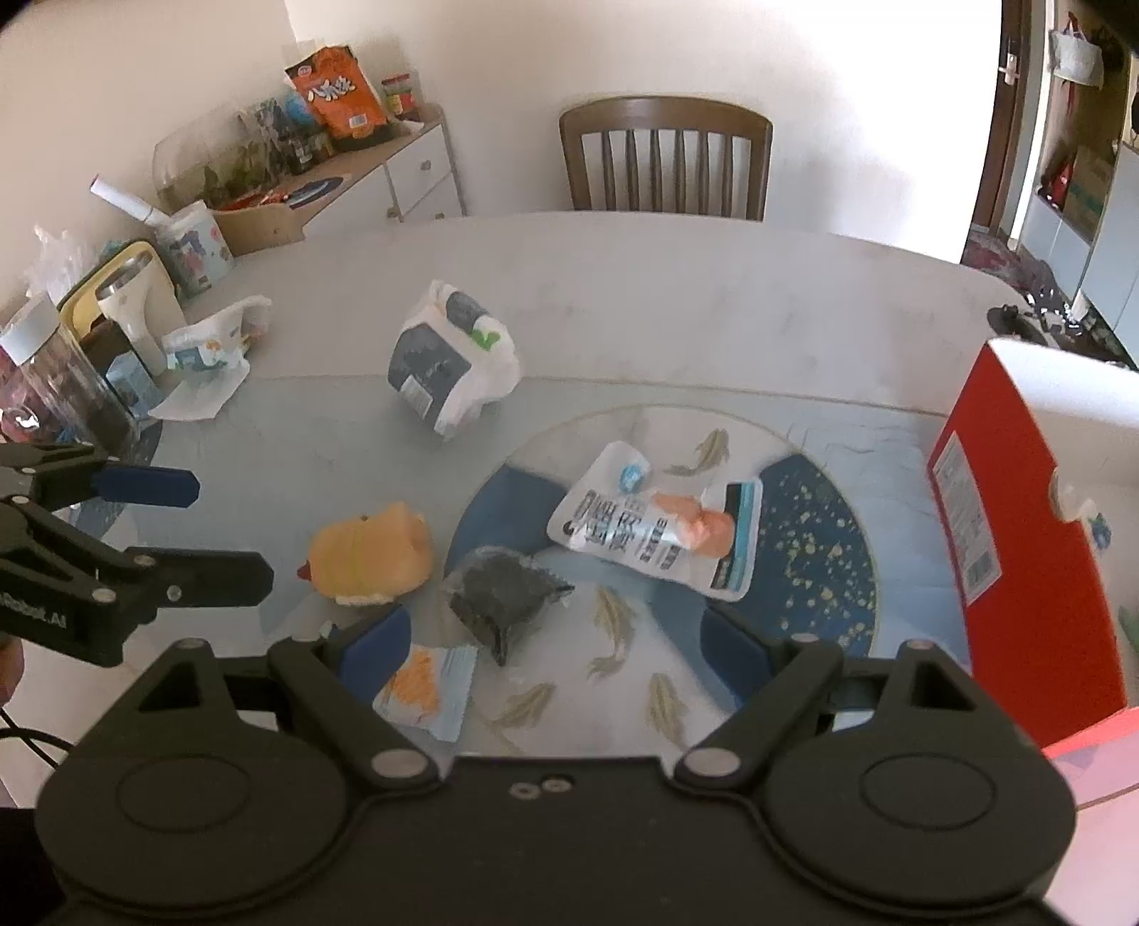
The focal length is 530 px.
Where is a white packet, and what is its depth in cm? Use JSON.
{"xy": [670, 545], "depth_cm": 27.6}
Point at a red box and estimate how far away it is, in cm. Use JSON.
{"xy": [1002, 480], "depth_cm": 20.2}
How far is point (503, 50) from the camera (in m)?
0.855
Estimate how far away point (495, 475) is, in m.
0.334
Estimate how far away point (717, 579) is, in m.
0.260
